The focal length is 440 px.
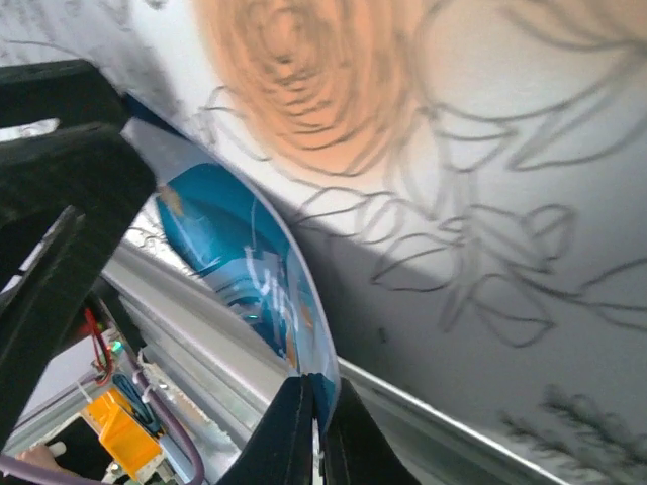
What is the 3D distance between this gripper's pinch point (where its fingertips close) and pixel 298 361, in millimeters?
10

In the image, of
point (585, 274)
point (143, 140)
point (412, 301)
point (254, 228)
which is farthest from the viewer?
point (143, 140)

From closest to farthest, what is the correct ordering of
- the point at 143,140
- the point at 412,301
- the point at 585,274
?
the point at 585,274 < the point at 412,301 < the point at 143,140

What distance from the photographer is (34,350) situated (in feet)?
0.275

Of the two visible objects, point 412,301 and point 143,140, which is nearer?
point 412,301

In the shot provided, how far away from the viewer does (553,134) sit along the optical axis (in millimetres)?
36

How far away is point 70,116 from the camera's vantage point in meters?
0.097

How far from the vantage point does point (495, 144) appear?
0.040 metres

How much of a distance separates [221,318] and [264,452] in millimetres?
110

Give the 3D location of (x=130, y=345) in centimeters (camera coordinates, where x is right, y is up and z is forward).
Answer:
(-12.9, -6.9, 28.7)

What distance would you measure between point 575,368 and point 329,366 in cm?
4.3

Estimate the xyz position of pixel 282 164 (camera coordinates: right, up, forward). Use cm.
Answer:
(-0.6, 1.2, 6.8)

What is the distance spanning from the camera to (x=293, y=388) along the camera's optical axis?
8.5 centimetres

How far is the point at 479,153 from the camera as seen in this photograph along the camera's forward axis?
0.042m

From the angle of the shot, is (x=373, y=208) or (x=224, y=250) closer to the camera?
(x=373, y=208)

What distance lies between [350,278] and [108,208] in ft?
0.153

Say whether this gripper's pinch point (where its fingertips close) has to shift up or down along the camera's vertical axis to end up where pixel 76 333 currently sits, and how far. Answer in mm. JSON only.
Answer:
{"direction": "down", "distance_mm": 35}

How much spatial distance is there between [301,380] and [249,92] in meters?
0.057

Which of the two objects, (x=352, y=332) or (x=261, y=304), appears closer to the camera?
(x=352, y=332)

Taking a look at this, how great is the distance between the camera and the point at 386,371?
0.076 metres

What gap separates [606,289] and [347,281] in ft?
0.126

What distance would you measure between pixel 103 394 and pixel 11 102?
687 millimetres

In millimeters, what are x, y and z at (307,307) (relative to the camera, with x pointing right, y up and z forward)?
(-3, -12, 82)

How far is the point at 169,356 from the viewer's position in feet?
0.799

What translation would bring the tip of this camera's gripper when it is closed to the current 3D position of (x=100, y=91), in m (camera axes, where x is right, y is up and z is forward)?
(-0.050, 0.069, 0.001)

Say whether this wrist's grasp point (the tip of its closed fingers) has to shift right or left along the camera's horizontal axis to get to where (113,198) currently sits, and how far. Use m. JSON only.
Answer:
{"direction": "left", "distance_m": 0.039}

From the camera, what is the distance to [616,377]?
4.3 cm
